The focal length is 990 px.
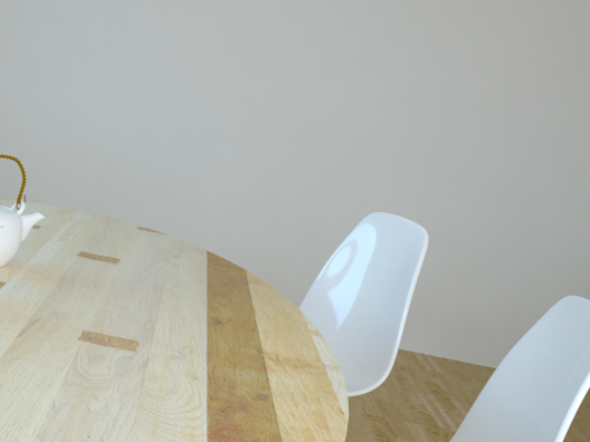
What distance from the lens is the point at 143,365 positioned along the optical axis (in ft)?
4.70

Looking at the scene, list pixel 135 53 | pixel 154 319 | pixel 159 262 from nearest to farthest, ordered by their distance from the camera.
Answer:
pixel 154 319, pixel 159 262, pixel 135 53

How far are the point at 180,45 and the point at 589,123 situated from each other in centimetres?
210

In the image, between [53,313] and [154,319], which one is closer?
[53,313]

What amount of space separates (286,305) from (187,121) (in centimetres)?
301

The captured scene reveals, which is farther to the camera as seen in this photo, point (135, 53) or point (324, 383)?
point (135, 53)

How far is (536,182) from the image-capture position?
517cm

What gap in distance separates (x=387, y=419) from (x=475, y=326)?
56.3 inches

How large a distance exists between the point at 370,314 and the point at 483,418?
2.28ft

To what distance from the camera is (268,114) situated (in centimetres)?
500

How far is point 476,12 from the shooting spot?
16.5 feet

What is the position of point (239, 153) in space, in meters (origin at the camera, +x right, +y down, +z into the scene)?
(-0.28, -0.34, 5.02)

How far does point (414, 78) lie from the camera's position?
5.04 metres

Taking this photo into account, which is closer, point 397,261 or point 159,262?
point 159,262

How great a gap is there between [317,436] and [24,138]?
393 cm

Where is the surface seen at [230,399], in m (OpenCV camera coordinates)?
(-0.09, 0.25, 1.37)

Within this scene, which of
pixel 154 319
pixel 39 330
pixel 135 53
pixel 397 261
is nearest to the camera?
pixel 39 330

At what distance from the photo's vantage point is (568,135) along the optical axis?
5.15 metres

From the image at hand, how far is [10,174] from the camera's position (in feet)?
16.2

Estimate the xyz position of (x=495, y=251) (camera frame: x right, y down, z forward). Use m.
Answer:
(1.02, 0.16, 5.20)

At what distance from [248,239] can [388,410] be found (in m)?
1.35

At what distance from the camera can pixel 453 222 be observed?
516 centimetres

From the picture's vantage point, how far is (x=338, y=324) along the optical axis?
274 centimetres
